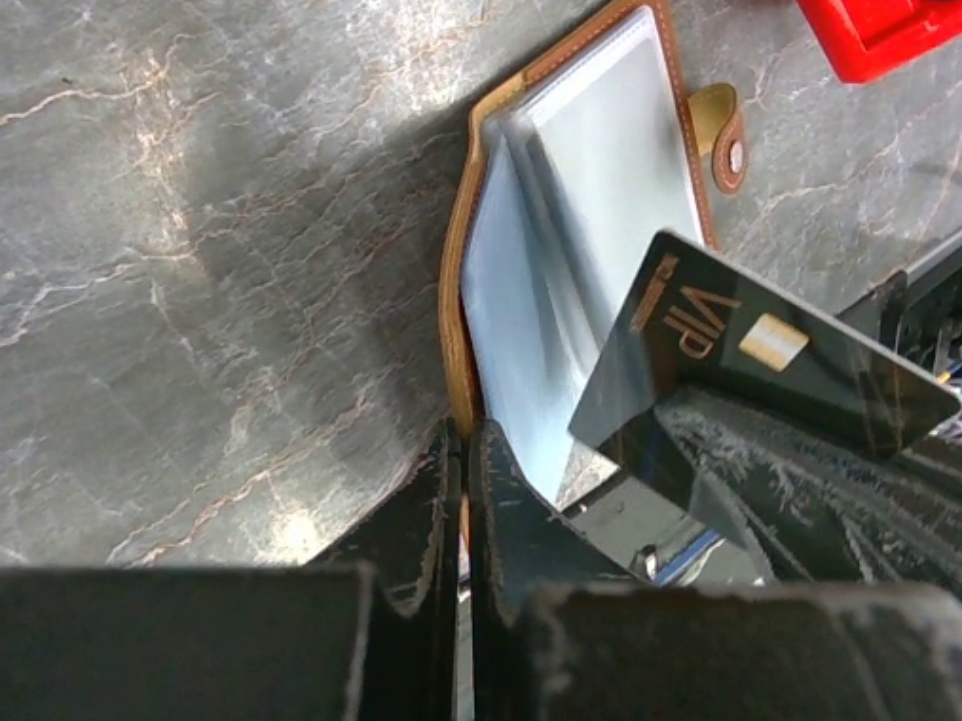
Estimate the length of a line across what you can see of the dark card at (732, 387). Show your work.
Real size ≈ 5.4 cm
Opposite edges: (611, 330), (881, 457)
Size in pixels = √((881 - 611)² + (457 - 330)²) = 298 px
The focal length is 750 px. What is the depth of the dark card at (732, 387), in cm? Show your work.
Distance = focal length × real size / size in pixels = 750 × 5.4 / 298 = 13.6 cm
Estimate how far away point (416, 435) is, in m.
0.204
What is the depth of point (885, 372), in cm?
12.2
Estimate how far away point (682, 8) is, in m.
0.224
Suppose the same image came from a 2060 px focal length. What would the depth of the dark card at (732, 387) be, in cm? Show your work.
Distance = focal length × real size / size in pixels = 2060 × 5.4 / 298 = 37.3 cm
